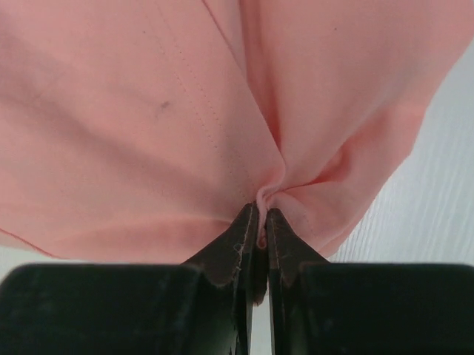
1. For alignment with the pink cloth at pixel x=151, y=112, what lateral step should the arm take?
0.050 m to the left
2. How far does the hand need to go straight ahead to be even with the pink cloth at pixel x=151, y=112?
0.033 m
